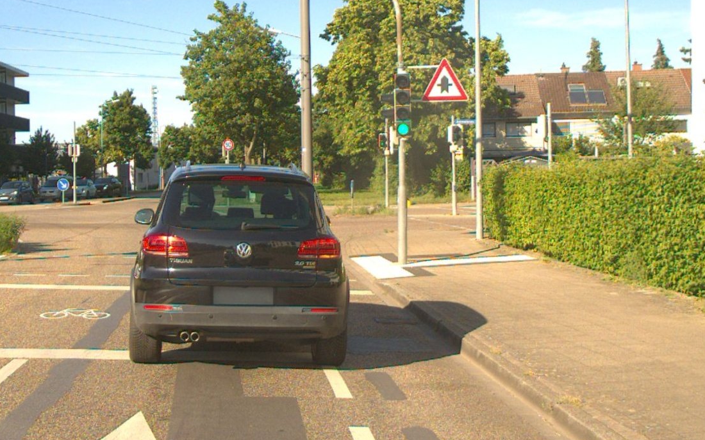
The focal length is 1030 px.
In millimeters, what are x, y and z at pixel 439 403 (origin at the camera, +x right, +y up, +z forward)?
(609, -1236, 7470)

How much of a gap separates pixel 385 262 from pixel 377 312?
645 cm

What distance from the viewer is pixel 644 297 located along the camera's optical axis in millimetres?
12526

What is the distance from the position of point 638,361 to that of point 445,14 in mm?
44525

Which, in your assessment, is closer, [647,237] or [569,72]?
[647,237]

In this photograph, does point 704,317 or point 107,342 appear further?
point 704,317

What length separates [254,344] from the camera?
27.0ft

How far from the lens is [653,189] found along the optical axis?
44.4 ft

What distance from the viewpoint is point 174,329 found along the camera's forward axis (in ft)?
25.6

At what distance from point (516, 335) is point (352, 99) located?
132ft

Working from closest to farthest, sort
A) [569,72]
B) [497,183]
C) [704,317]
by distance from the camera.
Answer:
[704,317] → [497,183] → [569,72]

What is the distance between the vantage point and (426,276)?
53.4ft

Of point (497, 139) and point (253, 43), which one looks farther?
point (497, 139)

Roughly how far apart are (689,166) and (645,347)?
13.6 ft

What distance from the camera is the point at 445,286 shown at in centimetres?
1419

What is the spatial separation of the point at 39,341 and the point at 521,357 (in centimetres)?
440

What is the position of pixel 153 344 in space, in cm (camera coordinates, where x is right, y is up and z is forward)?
(-159, -96, 825)

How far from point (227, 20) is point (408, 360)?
59372 mm

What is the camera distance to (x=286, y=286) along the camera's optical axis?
26.1ft

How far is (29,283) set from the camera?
14.9 meters

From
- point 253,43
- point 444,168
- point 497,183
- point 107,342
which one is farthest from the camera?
point 253,43

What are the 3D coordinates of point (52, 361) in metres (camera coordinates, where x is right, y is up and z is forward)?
(-2.54, -1.15, 8.67)

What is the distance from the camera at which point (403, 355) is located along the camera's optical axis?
9.53 meters
